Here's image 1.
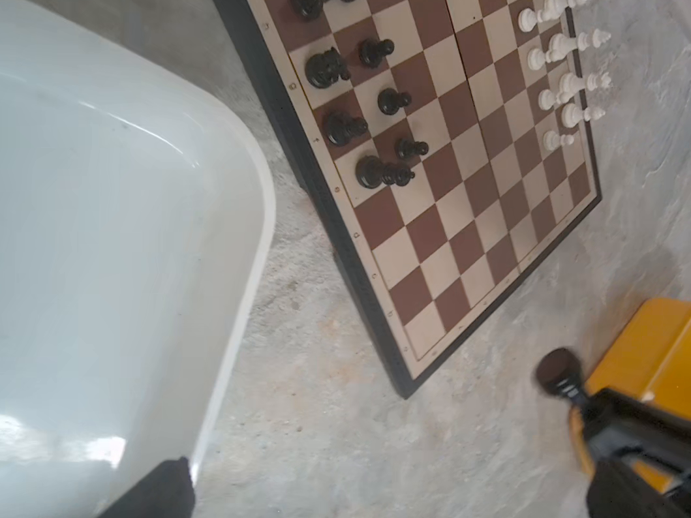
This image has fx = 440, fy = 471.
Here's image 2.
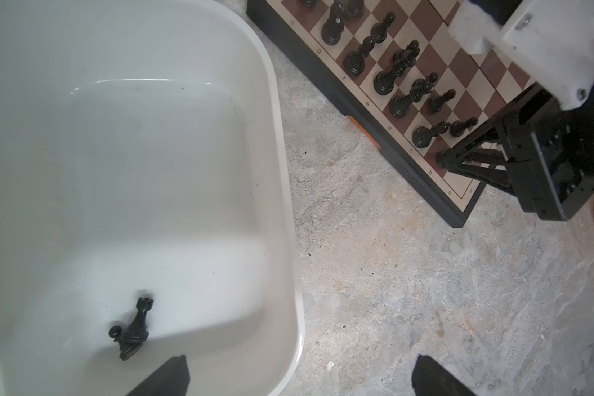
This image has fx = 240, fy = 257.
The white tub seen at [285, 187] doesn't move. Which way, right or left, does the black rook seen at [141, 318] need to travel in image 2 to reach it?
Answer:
Right
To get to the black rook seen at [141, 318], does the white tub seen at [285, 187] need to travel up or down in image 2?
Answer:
Down
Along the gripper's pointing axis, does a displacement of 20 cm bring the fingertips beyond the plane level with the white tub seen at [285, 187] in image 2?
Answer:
Yes
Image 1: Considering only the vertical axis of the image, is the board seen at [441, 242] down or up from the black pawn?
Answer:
Down
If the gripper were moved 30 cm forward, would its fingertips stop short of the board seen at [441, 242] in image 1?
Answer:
No
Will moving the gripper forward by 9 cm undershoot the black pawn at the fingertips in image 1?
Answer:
Yes
